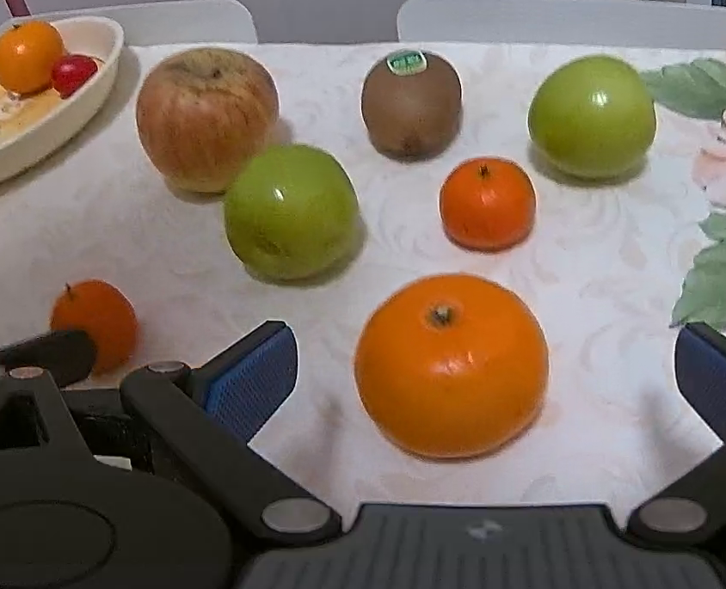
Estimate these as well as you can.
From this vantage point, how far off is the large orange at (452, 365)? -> 0.18m
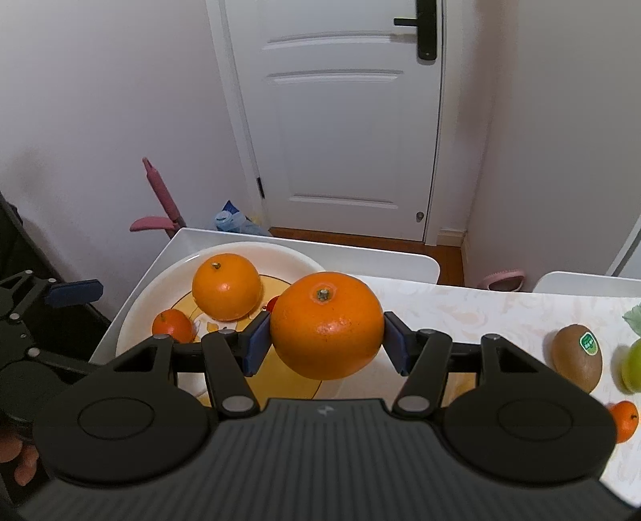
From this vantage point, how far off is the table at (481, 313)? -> 0.24m
